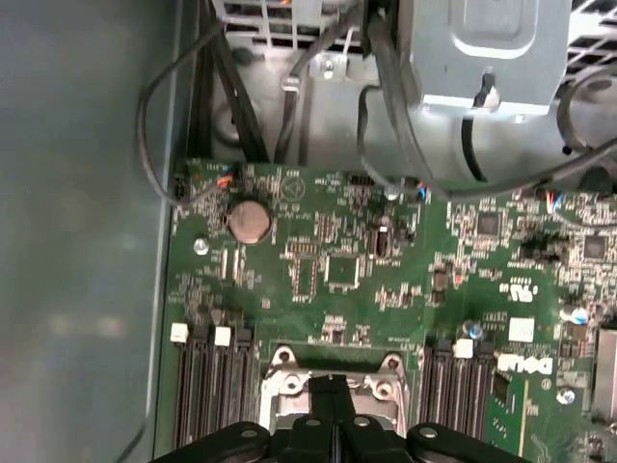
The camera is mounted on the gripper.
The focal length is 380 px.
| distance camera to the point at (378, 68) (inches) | 5.0 |
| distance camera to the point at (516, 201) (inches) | 7.8 |
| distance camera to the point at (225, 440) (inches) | 3.7 |
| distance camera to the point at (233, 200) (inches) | 7.7 |
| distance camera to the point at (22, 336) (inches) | 3.8 |
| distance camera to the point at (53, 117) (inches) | 4.0 |
